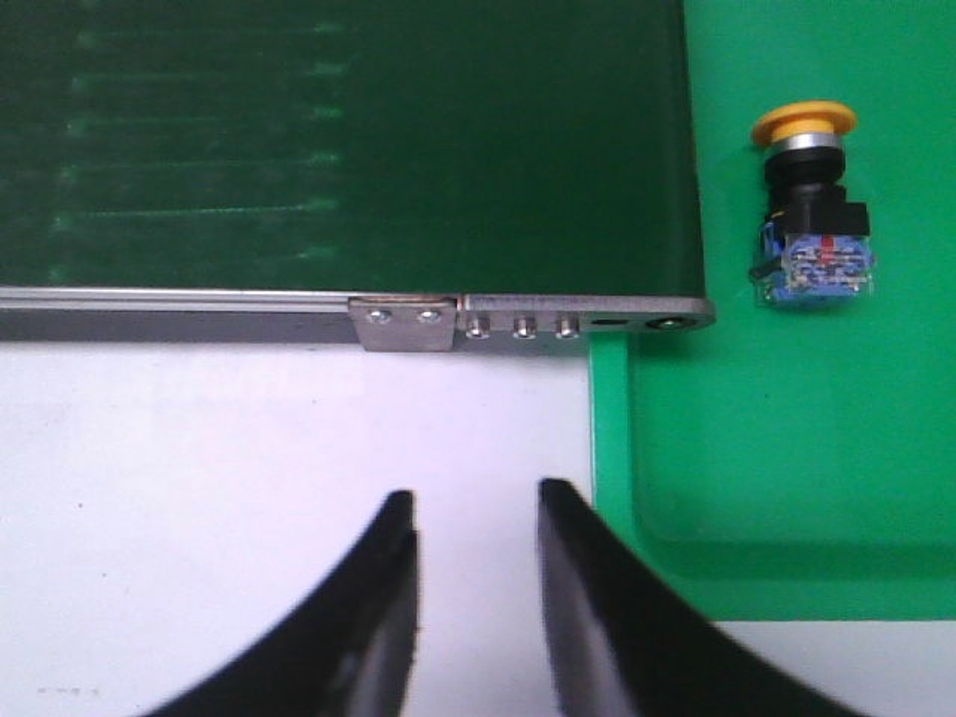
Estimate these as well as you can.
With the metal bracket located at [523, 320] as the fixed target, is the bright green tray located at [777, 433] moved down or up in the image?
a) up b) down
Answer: a)
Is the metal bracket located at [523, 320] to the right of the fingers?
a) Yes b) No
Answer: a)
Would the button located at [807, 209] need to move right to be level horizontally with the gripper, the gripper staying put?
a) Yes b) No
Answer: b)
